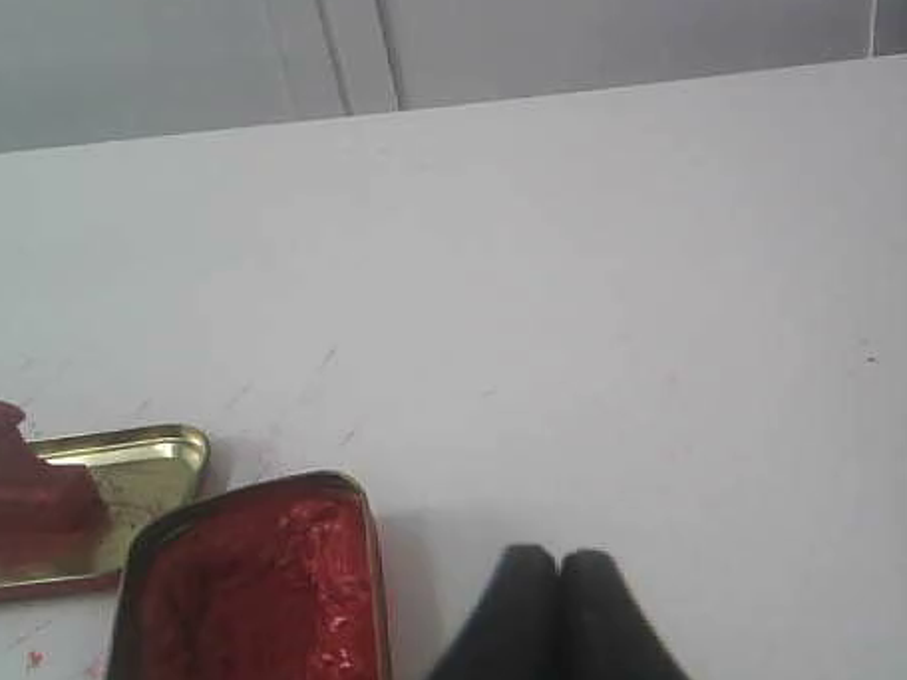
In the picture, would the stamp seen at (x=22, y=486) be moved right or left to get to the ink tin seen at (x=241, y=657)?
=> right
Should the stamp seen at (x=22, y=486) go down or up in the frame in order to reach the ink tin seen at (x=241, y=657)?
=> down
